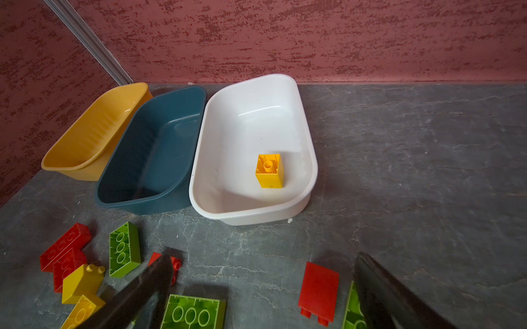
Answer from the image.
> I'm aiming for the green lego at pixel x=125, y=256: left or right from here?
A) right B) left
B
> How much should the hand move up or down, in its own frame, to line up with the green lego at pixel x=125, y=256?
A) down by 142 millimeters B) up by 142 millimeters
A
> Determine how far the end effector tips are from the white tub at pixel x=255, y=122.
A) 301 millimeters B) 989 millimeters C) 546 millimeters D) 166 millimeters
A
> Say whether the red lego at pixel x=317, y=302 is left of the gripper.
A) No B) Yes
A
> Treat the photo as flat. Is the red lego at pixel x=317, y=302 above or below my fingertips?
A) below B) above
A
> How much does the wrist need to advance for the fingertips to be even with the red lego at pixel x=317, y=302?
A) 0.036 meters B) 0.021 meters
A
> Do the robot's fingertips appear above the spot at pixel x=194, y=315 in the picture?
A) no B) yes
B
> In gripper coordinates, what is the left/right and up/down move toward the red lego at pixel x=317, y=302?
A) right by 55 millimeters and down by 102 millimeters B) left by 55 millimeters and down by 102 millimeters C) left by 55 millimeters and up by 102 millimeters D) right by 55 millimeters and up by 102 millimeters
A
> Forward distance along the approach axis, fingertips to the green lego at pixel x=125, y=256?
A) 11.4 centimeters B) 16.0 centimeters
A
